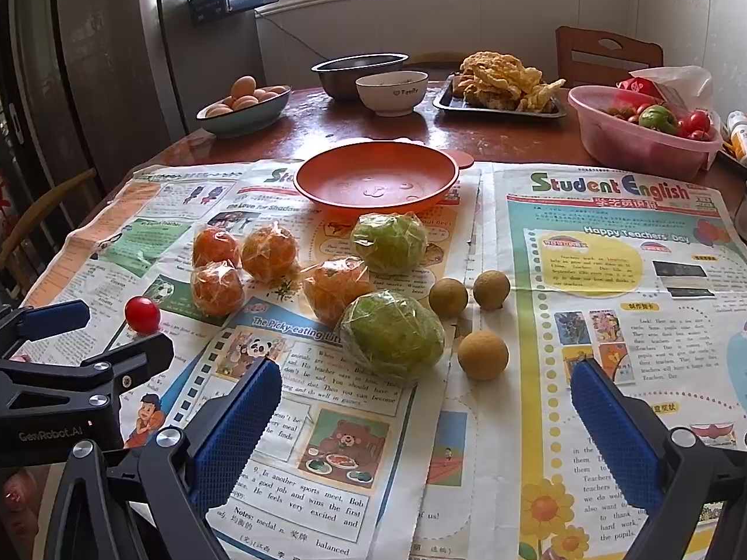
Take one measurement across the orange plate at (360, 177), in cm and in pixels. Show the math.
Real size: about 15.3 cm
Opposite edges: (295, 183), (458, 172)
Size in pixels = sqrt((458 - 295)^2 + (183 - 172)^2) = 163 px
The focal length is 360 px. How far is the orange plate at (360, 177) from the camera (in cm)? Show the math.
Distance from the camera = focal length * real size / size in pixels = 360 * 15.3 / 163 = 33.8 cm
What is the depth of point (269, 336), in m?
0.210
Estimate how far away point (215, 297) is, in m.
0.205
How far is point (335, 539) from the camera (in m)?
0.118
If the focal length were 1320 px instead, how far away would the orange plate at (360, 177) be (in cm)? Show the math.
Distance from the camera = focal length * real size / size in pixels = 1320 * 15.3 / 163 = 123.9 cm
